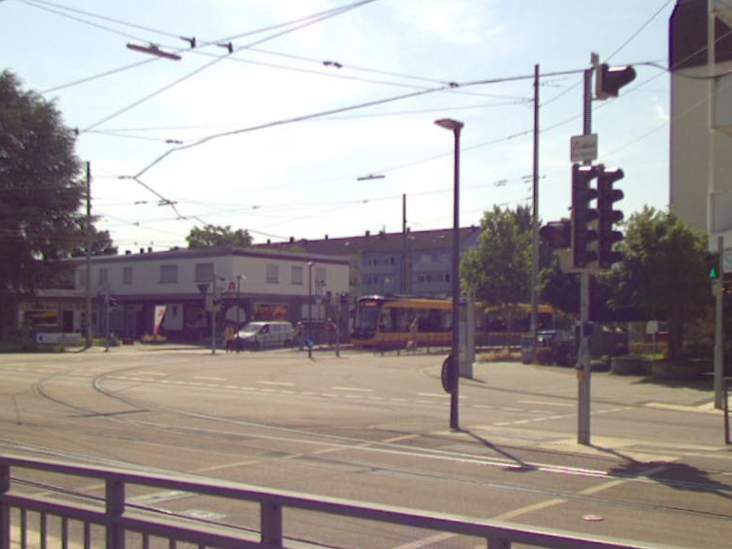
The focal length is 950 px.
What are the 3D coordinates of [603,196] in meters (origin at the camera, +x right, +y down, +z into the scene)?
(3.13, -1.00, 12.94)

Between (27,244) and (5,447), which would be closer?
(5,447)

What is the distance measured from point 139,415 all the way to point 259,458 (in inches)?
222

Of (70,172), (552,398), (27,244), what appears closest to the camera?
(552,398)

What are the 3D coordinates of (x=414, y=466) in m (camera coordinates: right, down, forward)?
(0.55, 2.17, 10.98)

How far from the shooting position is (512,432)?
15.0 m

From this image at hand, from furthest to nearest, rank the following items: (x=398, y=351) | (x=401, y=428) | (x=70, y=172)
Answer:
1. (x=70, y=172)
2. (x=398, y=351)
3. (x=401, y=428)

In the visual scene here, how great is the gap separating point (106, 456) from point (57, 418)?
459 centimetres

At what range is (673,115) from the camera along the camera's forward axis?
33404mm

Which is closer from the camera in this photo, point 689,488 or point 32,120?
point 689,488

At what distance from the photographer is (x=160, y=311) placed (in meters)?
67.0

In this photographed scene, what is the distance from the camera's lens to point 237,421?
15.6 m

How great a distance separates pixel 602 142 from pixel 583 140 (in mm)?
253

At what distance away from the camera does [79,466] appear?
1029cm

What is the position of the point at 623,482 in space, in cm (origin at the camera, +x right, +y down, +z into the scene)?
(266, 212, 1000)

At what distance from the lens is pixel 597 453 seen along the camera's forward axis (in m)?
12.3

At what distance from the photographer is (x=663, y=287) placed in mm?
27502

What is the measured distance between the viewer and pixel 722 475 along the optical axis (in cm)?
1065

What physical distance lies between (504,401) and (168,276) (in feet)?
183

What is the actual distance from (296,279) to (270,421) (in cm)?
6032

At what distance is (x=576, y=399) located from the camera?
2291 centimetres

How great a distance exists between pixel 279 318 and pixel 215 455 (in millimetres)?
62598

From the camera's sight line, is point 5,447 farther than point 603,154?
No
